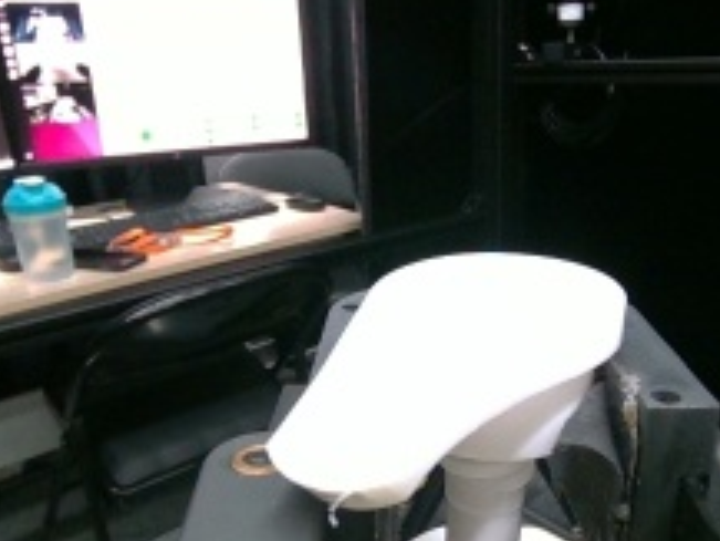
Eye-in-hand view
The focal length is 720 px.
### Tell me the distance from the viewpoint to the point at (147, 8). (in m) Round it.
1.5 m.

### Pick the farther one: the point at (519, 151) or the point at (91, 366).
The point at (519, 151).

### The point at (8, 164): less than 0.75 m from camera?
No.

### Estimate how far from the lens the point at (462, 34) is. (in m) Round it.
1.4 m.

### distance from camera to the point at (210, 346)? (in m) Round it.
1.2 m.

### Could you estimate how far the point at (134, 107) is from the camera? (in m) Round it.
1.5 m.

### Work out how far the point at (462, 34) is from the point at (147, 8). (in m) Round it.
0.6 m.

